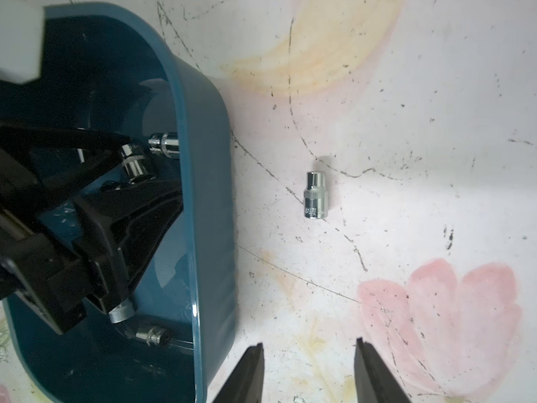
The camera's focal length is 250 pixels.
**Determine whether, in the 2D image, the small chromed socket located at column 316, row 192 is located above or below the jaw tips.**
Above

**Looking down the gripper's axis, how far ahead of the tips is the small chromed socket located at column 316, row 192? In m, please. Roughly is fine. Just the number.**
0.09

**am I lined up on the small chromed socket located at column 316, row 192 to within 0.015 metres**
No

